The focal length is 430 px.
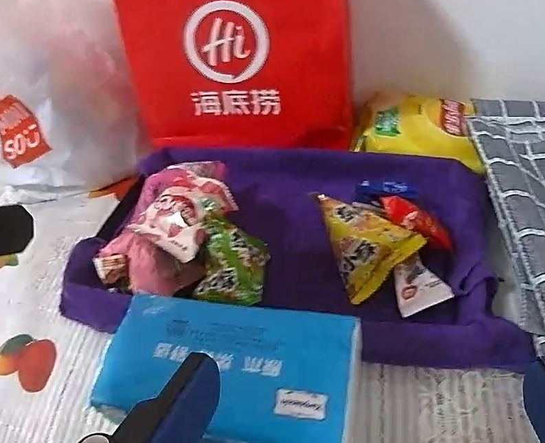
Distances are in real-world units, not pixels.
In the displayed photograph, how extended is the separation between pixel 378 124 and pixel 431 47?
0.123m

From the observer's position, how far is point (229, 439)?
0.665ft

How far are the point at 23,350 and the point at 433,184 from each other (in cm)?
42.0

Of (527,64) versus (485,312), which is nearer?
(485,312)

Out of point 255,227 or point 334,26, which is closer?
point 334,26

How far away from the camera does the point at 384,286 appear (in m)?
0.319

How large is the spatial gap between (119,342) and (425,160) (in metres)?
0.316

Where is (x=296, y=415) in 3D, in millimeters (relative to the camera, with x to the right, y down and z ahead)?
(9, 98, 201)

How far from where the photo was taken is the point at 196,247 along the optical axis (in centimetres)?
31.6

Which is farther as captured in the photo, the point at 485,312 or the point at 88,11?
the point at 88,11

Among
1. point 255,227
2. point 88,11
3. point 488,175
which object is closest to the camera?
point 488,175

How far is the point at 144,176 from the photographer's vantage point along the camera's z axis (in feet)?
1.471

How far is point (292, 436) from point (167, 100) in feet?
1.183

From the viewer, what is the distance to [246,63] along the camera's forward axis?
1.273 feet

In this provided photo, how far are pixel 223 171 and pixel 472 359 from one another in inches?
11.06

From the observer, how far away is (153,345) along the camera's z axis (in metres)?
0.245

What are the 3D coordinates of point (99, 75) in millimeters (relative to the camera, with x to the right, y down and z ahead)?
(-209, -167, 450)

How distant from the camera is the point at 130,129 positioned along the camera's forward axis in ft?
1.600

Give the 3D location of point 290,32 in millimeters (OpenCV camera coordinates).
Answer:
(9, -168, 355)

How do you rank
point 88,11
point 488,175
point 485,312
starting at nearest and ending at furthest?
point 485,312
point 488,175
point 88,11

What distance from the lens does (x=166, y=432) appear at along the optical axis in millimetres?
82

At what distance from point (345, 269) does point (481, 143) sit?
0.587 ft

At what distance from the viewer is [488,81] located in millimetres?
449
